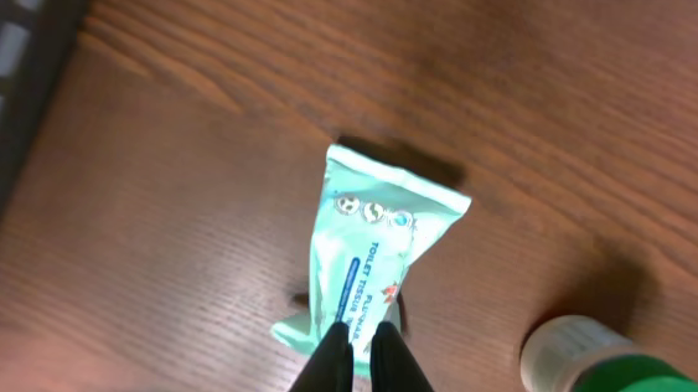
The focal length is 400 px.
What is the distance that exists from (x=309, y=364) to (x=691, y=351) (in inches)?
12.24

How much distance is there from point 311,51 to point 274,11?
34mm

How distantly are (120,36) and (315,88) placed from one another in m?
0.127

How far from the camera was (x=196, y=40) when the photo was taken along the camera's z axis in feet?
0.840

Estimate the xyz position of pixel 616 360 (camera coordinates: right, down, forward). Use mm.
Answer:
(136, 84, 199)

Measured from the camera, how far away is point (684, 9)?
0.251 m

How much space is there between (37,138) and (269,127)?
0.149 metres

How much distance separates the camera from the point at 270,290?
0.264m

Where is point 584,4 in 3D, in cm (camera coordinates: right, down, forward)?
(14.9, -12.1, 25.2)

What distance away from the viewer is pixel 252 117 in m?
0.258

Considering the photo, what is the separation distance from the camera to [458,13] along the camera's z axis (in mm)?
253

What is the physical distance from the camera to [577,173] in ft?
0.843

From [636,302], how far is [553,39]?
0.181 metres

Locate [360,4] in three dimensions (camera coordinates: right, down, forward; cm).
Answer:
(0.7, -12.0, 25.3)

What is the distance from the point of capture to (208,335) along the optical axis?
0.266m

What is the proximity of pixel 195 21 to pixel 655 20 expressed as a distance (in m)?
0.292

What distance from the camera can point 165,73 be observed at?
25.7cm

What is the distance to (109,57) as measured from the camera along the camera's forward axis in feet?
0.844
